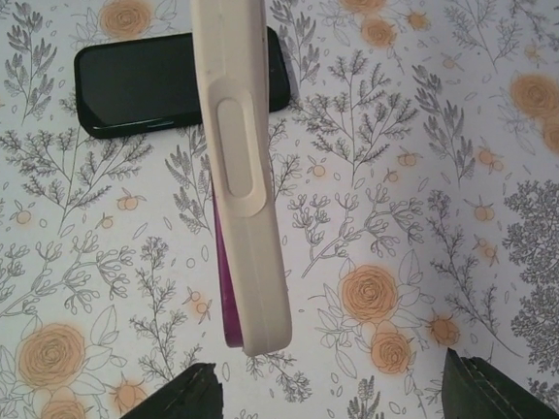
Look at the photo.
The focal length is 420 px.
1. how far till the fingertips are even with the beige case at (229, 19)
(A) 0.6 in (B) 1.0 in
A
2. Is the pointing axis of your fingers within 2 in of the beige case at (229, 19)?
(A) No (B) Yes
A
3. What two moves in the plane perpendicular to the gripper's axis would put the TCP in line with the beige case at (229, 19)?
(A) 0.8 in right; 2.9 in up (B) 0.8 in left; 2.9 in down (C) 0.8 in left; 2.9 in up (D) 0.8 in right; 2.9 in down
C
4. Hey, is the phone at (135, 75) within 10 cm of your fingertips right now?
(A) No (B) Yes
A
